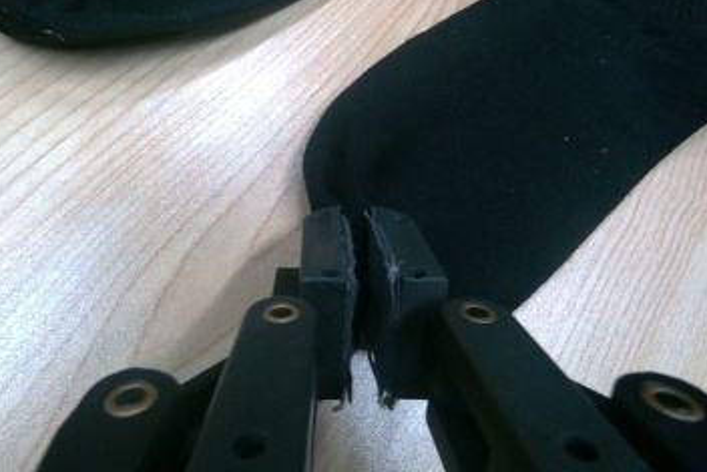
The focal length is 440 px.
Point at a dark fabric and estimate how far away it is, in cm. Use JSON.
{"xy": [503, 127], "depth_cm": 12.5}
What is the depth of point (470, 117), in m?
0.125
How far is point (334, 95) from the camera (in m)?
0.132
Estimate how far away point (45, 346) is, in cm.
9.4
